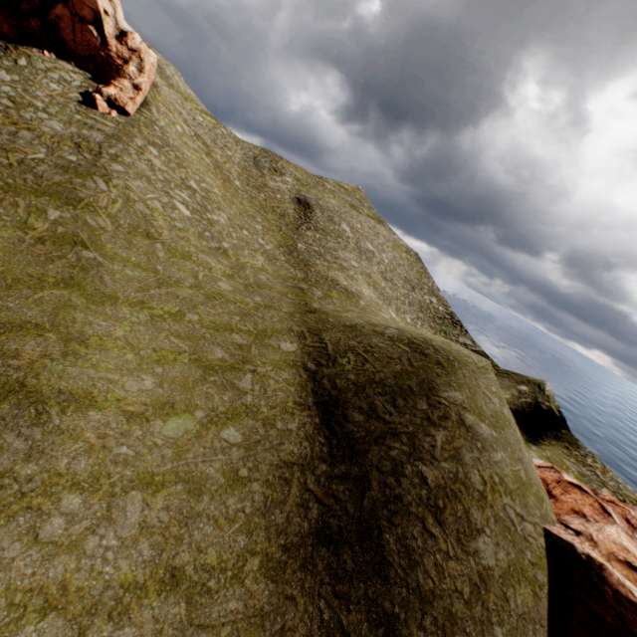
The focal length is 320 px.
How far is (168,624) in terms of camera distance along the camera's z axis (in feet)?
34.2

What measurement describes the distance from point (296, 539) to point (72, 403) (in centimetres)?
1058

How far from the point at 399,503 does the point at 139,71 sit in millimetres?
40833

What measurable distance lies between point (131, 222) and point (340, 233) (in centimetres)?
2712

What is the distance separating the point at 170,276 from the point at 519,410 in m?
35.8

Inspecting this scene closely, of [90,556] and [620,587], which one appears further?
[620,587]

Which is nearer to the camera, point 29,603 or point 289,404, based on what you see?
point 29,603

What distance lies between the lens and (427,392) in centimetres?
1800

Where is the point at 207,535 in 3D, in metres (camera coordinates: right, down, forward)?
(-4.31, 8.44, 12.36)

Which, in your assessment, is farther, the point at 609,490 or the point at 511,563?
the point at 609,490

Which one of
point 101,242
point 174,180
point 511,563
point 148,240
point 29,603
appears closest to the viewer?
point 29,603

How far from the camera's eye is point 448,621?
1255 cm

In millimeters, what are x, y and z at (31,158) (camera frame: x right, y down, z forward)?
(-17919, -9969, 19875)

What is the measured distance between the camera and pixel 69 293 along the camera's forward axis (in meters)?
15.8

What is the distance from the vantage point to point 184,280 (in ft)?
69.6

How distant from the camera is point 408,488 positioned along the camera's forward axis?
48.1 feet

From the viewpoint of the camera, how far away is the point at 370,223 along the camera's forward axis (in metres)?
60.2

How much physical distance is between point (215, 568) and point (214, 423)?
562 centimetres

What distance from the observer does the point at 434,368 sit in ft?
62.8

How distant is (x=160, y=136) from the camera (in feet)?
97.7

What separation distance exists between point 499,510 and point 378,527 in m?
6.69

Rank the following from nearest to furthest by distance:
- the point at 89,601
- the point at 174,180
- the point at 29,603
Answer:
the point at 29,603
the point at 89,601
the point at 174,180

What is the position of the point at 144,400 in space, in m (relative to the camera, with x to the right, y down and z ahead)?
(-7.81, 3.69, 14.33)
